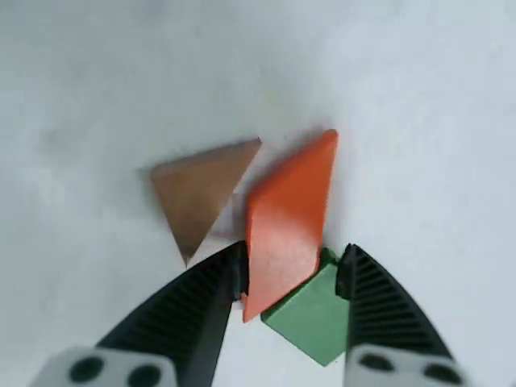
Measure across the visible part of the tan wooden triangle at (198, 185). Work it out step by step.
Actual size ≈ 2.3 cm
Edges: (163, 162), (227, 203)
Size in pixels = √((227 - 163)² + (203 - 162)²) = 76 px
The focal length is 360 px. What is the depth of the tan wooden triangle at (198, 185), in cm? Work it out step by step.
Distance from the camera = focal length · actual size / size in pixels = 360 · 2.3 / 76 = 10.9 cm
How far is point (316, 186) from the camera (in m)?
0.11
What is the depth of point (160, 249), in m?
0.12
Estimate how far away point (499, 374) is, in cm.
16.4
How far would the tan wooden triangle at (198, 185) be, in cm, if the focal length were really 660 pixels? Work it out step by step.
Distance from the camera = focal length · actual size / size in pixels = 660 · 2.3 / 76 = 20.0 cm
